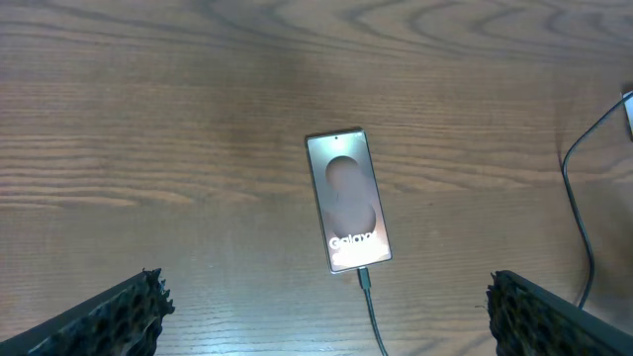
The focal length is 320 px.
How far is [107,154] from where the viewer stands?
1.158 ft

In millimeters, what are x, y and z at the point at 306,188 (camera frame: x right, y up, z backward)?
(-16, -12, -387)

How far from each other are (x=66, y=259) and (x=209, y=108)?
21.9cm

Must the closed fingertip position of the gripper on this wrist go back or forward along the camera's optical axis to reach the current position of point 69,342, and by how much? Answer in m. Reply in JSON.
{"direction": "back", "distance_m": 0.030}

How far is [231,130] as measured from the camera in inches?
15.08

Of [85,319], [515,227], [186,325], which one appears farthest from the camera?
[515,227]

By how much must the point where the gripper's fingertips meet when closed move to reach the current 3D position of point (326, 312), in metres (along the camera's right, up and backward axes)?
(0.010, -0.120, -0.270)

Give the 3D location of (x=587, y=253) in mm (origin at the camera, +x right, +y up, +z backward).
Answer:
(374, -105, -442)

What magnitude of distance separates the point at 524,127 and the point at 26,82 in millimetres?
632

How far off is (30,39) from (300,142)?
0.33 meters

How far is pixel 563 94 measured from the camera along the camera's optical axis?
487mm

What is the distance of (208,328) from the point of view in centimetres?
34.0

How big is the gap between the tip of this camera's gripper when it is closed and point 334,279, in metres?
0.29

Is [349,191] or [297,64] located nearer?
[349,191]

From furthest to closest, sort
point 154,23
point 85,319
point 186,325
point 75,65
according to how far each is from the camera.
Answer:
point 154,23 > point 75,65 > point 186,325 > point 85,319

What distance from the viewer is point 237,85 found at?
1.294 feet

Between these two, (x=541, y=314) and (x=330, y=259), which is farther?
(x=330, y=259)

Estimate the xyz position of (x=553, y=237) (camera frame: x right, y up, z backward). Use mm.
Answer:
(322, -82, -437)

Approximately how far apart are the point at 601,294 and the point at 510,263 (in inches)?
5.66

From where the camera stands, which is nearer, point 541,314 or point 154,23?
point 541,314

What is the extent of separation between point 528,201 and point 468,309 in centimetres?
17.3

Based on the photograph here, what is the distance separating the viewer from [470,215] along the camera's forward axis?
420mm

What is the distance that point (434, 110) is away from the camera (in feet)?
1.44

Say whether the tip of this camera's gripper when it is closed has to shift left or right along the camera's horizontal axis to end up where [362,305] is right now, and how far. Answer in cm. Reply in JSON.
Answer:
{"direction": "right", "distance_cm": 5.2}

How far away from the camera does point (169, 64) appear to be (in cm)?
38.3

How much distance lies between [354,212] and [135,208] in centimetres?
24.4

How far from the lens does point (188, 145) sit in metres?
0.37
